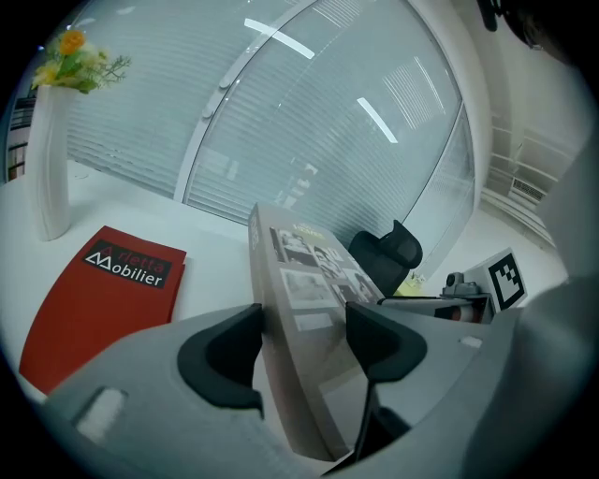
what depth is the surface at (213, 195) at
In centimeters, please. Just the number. 41.7
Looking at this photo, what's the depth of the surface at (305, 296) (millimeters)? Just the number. 99
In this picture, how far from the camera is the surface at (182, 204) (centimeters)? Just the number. 36.7
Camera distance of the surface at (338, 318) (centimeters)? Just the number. 9.6
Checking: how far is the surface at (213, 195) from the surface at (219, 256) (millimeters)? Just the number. 241
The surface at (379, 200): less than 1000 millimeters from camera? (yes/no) yes
